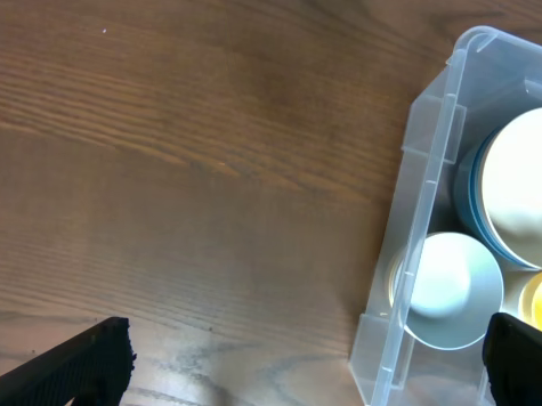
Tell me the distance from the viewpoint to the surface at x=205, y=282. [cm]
42 cm

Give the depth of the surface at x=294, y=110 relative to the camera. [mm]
444 mm

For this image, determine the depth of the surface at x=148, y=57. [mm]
431 mm

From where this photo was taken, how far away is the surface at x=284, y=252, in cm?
43 cm

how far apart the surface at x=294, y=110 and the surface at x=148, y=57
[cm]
18 cm

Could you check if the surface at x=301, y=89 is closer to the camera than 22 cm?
No

